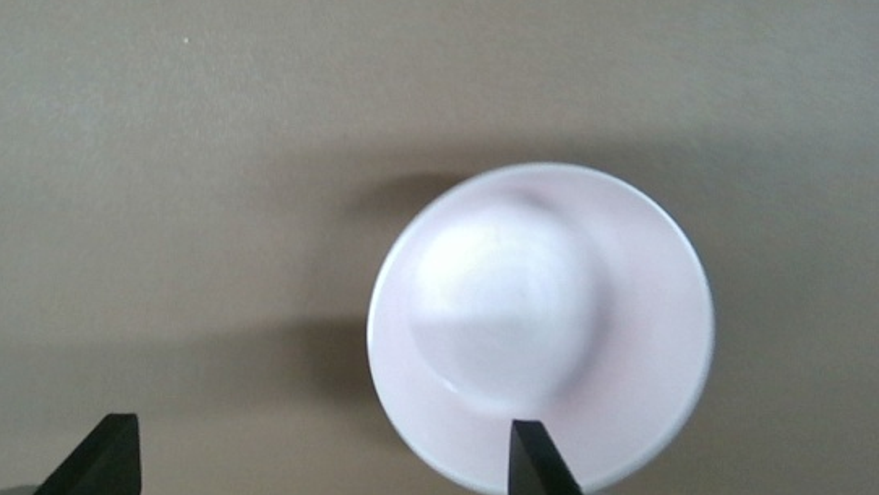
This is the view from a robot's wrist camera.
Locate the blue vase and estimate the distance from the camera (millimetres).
I can't tell, because I don't see any blue vase.
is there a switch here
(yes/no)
no
